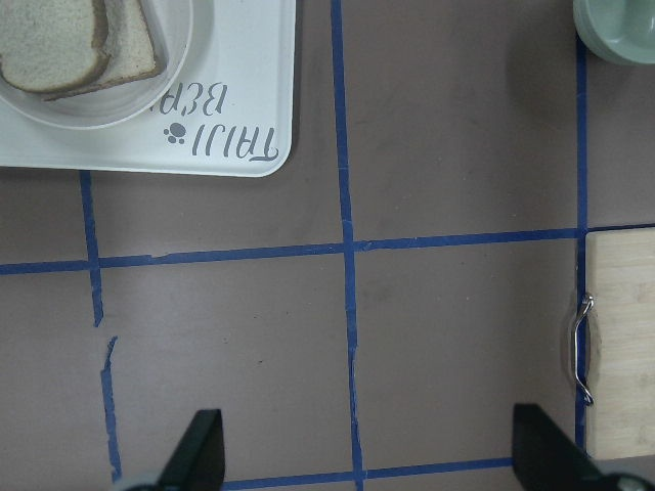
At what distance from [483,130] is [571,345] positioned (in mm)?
236

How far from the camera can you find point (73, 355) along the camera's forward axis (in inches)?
17.92

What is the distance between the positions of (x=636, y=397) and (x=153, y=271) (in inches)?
19.65

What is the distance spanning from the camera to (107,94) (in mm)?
437

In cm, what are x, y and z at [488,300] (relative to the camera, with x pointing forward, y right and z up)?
(47.5, 15.9, -5.5)

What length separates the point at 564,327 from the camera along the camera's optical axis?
483 millimetres

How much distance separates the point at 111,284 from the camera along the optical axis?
0.451m

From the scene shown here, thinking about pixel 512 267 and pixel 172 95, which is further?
pixel 512 267

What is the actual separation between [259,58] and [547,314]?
375mm

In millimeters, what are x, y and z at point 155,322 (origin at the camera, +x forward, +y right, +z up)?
(457, -168, -74)

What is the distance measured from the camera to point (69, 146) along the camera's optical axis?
0.439 m

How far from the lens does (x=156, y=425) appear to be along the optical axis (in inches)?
18.45

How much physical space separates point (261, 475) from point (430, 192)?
33.0 cm

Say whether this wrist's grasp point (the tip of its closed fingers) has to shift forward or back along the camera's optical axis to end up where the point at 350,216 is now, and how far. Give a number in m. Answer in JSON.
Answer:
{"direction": "forward", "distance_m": 0.299}

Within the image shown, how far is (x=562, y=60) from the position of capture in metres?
0.453

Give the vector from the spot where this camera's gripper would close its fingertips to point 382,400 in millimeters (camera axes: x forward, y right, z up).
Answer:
(321, 41, -99)

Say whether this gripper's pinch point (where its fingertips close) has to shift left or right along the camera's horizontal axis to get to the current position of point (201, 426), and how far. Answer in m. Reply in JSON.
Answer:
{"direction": "left", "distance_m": 0.048}

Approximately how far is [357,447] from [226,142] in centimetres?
32.9

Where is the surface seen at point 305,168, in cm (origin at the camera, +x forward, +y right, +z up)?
(45.2, -2.3, 7.4)

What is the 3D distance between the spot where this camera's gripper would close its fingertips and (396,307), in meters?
0.316

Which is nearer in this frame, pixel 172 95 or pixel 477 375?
pixel 172 95

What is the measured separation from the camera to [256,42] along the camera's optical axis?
0.436 m

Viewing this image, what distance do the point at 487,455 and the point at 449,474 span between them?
44mm

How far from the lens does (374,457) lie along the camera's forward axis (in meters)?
0.487
